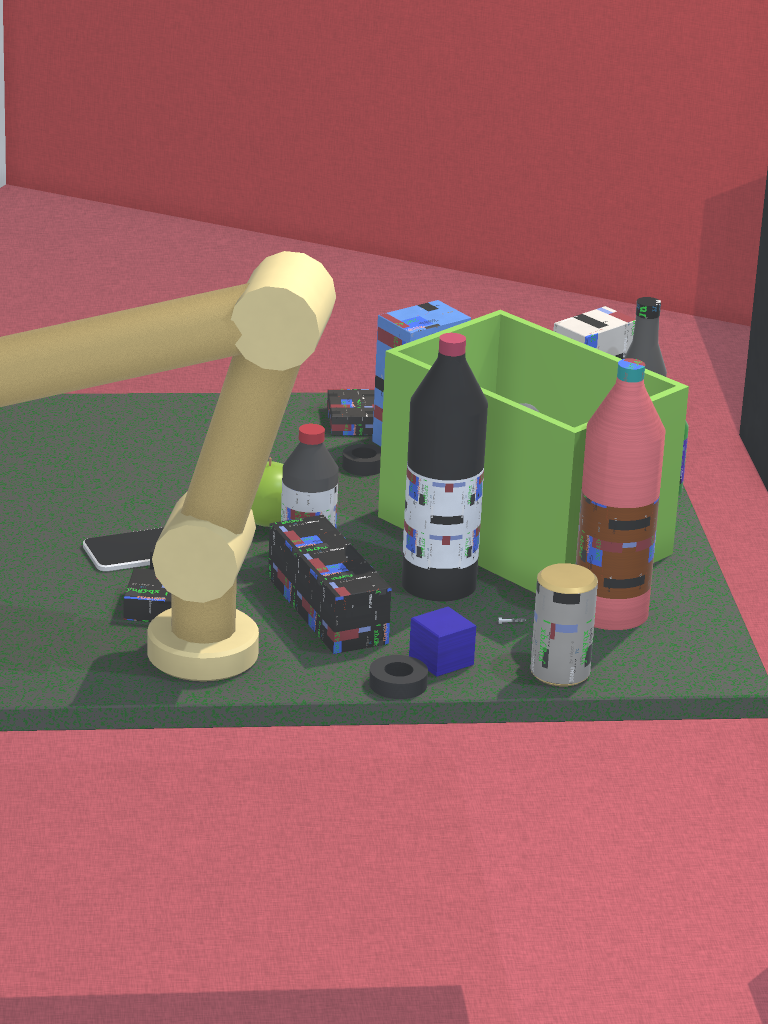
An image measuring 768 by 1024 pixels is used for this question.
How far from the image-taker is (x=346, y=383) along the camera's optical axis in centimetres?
610.0

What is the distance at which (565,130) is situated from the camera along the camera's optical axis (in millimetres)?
6457

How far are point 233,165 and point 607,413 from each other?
3756 millimetres

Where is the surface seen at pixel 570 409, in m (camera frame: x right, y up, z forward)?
(0.226, 0.124, 3.491)

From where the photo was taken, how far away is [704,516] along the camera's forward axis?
5.602 meters

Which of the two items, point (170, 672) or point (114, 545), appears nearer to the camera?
point (170, 672)

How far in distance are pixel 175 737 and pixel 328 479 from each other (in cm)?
152.2

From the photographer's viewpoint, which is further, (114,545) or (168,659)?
(114,545)

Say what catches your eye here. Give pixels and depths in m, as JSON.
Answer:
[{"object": "cube", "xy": [442, 641], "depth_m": 3.147}]

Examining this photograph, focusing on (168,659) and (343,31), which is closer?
(168,659)

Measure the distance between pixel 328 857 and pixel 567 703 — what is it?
1.409m

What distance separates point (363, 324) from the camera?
20.970 feet

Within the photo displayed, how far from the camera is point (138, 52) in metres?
6.801

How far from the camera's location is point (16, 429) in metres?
3.692

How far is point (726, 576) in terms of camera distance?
5.379 metres

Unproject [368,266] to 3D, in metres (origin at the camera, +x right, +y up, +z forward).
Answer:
(-0.036, 0.571, 6.704)

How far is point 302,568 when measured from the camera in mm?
3248

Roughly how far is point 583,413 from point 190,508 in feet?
2.002
